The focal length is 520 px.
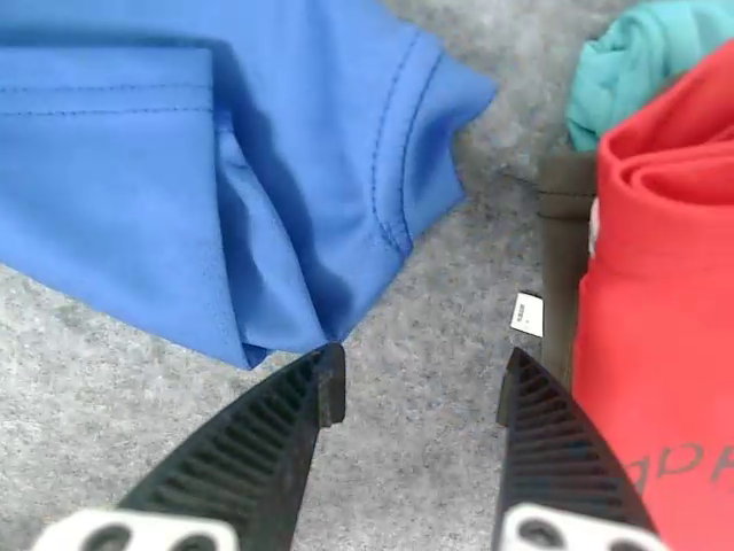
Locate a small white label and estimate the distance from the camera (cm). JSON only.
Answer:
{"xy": [529, 312], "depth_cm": 18.5}

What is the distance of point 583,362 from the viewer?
127mm

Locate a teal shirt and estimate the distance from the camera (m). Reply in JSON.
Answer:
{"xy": [642, 56], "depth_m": 0.136}

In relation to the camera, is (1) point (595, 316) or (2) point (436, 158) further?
(2) point (436, 158)

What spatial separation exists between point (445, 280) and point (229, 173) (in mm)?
81

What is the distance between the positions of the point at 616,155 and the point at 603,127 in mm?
43

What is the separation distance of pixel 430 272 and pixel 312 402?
0.082m

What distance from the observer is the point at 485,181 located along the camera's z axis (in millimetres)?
170

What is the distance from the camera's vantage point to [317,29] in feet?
0.489

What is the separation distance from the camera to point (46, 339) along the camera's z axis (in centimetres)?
19.0

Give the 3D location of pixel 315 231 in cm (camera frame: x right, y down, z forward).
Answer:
(-1.5, -1.3, 17.0)

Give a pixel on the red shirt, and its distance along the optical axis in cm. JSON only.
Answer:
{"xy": [658, 299], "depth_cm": 10.6}

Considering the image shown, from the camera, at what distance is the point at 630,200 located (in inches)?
3.58

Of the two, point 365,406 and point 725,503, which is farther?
point 365,406

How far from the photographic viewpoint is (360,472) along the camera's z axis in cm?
21.4

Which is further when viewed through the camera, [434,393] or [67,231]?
[434,393]

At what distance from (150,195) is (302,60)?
2.32 inches

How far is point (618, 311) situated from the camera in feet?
0.365

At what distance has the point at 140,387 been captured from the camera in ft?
0.650

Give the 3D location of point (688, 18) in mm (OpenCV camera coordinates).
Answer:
(84, -64, 133)
